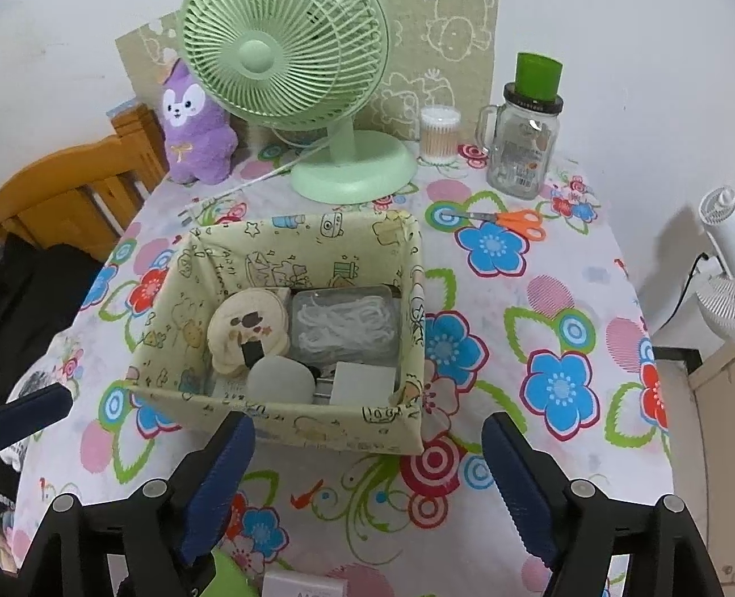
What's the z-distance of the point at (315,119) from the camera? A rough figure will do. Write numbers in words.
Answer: thirty-three centimetres
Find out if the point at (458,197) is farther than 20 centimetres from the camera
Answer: yes
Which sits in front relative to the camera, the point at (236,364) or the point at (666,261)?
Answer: the point at (236,364)
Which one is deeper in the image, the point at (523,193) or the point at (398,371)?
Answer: the point at (523,193)
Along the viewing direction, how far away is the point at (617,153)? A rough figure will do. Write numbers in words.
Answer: forty-five centimetres
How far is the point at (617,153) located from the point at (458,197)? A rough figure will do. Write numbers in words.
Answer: thirty-four centimetres
